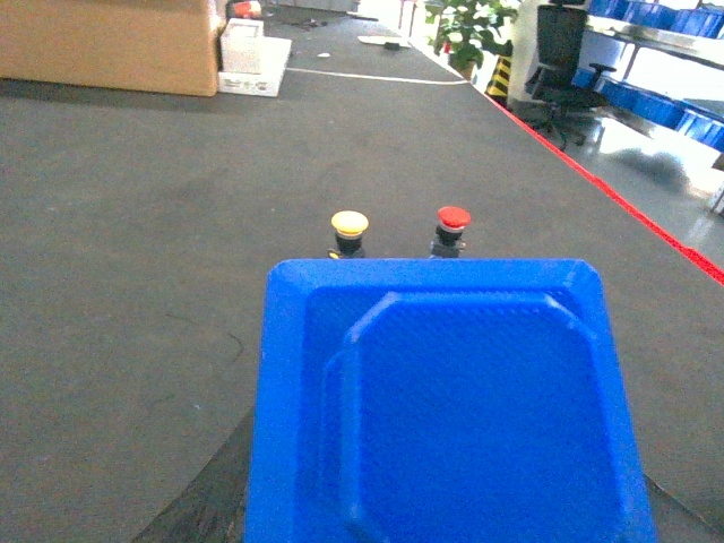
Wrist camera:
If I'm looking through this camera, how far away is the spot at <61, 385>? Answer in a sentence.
It's 15 in away.
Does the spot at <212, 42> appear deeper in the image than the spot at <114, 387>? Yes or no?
yes
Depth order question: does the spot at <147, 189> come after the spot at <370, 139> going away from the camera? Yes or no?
no
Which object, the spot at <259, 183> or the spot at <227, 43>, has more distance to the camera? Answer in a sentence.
The spot at <227, 43> is further.
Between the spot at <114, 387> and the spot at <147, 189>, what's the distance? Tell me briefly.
Around 15 in, point to point.
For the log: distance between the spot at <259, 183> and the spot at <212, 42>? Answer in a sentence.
My estimate is 20 in.
